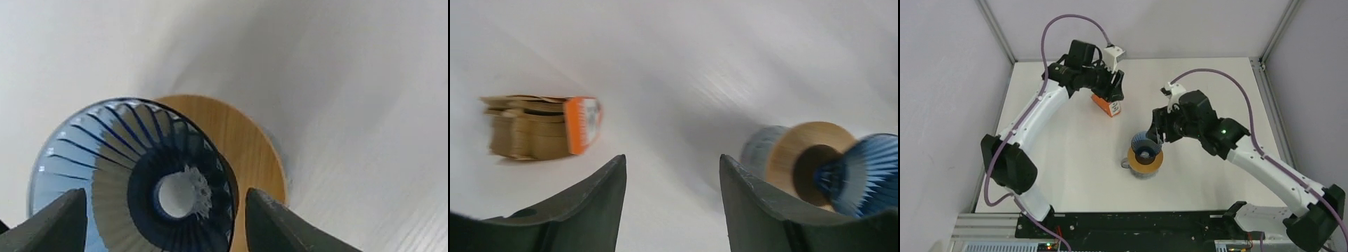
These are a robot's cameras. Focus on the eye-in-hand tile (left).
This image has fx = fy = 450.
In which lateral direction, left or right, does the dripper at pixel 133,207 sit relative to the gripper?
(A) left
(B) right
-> A
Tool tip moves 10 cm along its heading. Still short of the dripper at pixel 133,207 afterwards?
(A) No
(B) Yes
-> A
